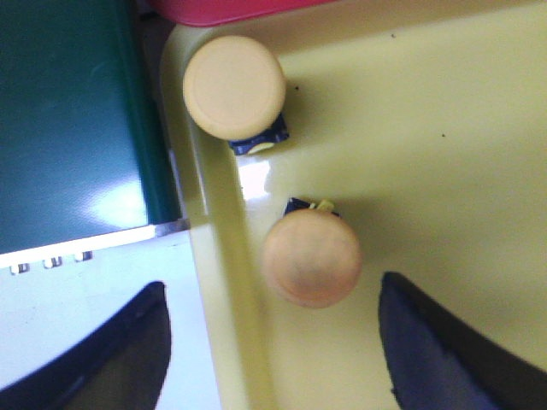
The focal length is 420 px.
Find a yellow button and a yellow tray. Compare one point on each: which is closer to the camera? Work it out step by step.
Yellow button: at (234, 79), depth ≈ 15.5 cm
Yellow tray: at (414, 110), depth ≈ 22.4 cm
Comparison: 15.5 < 22.4
Closer to the camera: yellow button
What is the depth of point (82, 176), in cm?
16.8
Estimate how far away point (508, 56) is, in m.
0.220
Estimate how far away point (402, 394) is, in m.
0.100
